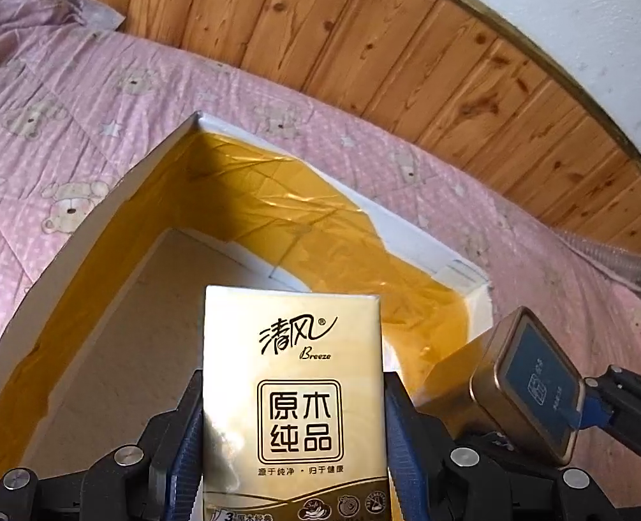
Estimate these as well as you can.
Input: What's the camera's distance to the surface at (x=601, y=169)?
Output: About 0.529 m.
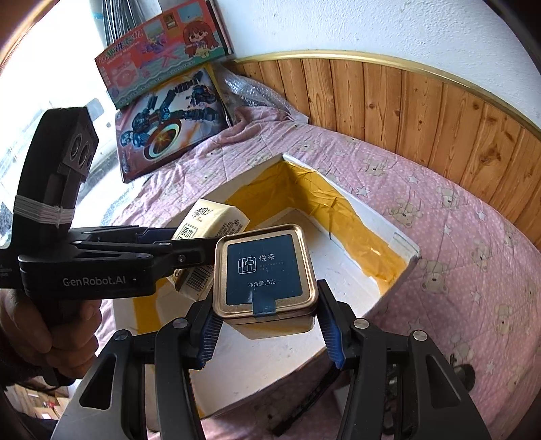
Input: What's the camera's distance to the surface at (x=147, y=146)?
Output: About 0.563 m.
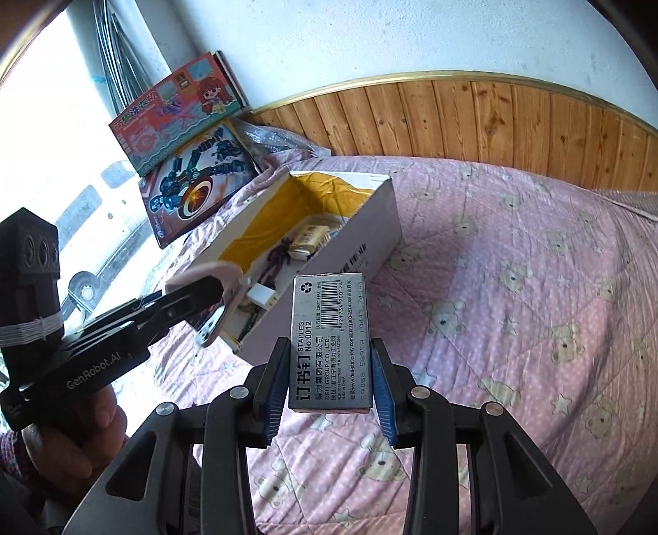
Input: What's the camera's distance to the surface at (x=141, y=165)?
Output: About 0.669 m.
